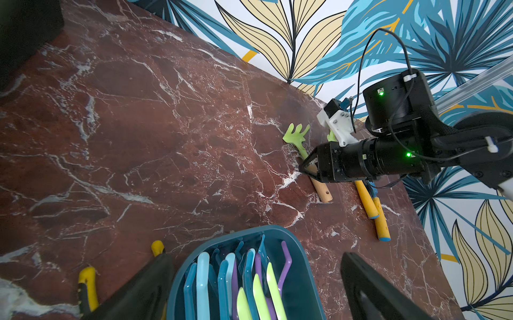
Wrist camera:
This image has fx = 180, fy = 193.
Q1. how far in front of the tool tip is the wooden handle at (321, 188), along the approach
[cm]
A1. 25.3 centimetres

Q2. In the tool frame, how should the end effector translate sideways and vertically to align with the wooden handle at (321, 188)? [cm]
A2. right by 13.9 centimetres, then down by 13.6 centimetres

